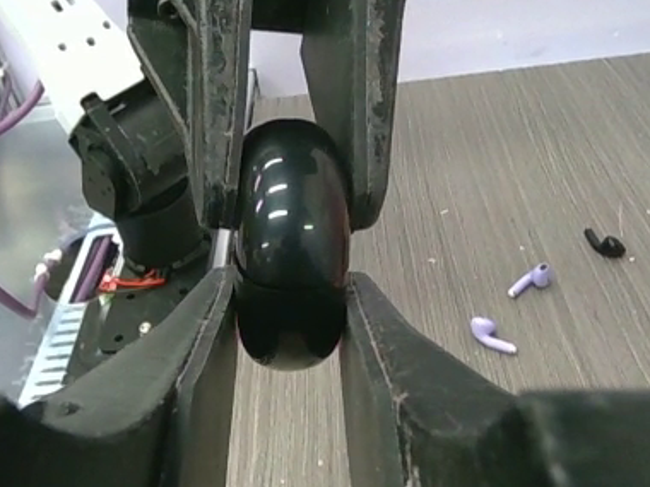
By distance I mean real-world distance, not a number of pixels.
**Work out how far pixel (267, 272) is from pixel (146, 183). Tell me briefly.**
Just about 12.9 inches.

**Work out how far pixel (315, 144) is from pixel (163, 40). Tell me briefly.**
Just about 2.6 inches.

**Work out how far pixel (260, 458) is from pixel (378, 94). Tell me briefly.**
Just about 12.1 inches.

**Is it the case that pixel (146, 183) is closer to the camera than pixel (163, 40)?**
no

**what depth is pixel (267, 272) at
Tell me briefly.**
About 4.5 inches.

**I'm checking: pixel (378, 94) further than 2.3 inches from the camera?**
yes

